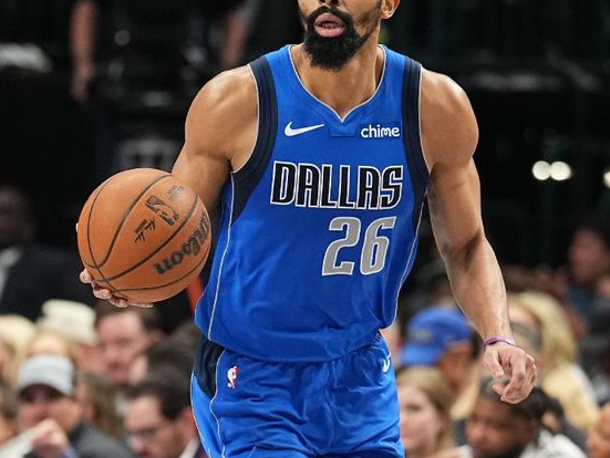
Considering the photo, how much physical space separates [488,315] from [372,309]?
34cm

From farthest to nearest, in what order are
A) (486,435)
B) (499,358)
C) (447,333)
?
(447,333) → (486,435) → (499,358)

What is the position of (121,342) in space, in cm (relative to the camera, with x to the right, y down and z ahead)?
(-92, 57, 1789)

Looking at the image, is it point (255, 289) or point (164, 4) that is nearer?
point (255, 289)

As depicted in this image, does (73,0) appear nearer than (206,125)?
No

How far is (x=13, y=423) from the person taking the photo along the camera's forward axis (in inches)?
637

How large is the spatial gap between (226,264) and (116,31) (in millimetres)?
13310

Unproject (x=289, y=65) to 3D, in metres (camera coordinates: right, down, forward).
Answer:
(-0.04, -0.47, 10.21)

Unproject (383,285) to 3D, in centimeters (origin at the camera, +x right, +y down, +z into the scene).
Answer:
(22, 16, 1021)

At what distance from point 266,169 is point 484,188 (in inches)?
664

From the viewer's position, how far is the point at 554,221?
23.9 meters

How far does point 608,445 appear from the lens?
14895 mm

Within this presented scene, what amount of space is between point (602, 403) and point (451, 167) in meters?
6.12

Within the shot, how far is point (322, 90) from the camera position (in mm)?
10140

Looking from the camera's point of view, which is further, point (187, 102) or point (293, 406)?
point (187, 102)

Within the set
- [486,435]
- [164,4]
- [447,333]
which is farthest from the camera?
[164,4]

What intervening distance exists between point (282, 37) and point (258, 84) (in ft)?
43.3

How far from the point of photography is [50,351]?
53.7ft

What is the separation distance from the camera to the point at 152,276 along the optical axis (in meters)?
9.87

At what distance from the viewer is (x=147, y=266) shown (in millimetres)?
9843

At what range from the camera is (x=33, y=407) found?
15967 millimetres

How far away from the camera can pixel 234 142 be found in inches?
393

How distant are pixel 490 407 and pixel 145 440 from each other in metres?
1.74
